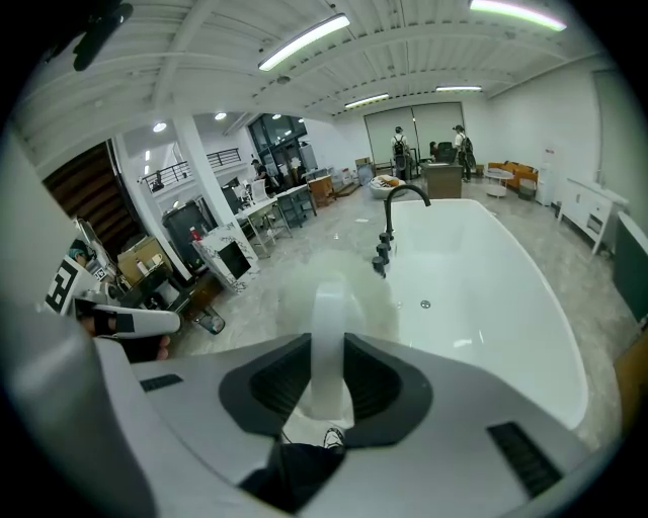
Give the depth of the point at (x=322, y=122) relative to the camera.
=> 4637 millimetres
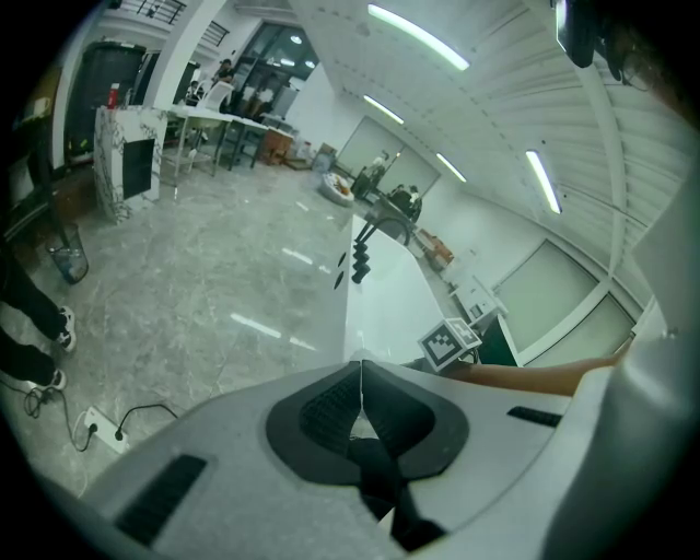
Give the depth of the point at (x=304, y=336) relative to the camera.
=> 1002 millimetres
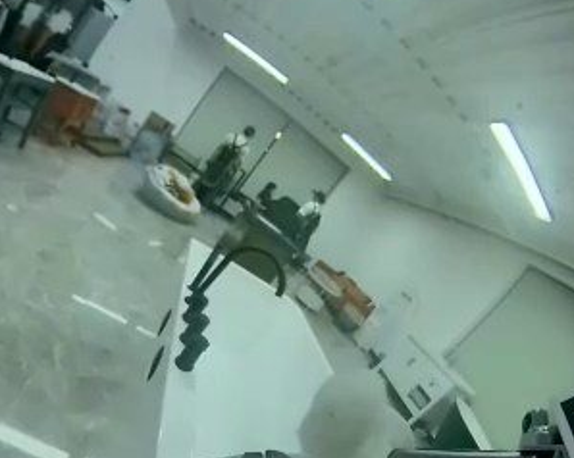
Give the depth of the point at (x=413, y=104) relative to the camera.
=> 3473 millimetres
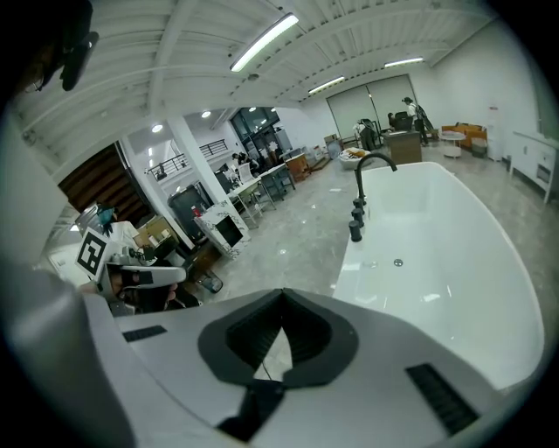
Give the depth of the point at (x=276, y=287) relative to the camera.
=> 1189 millimetres
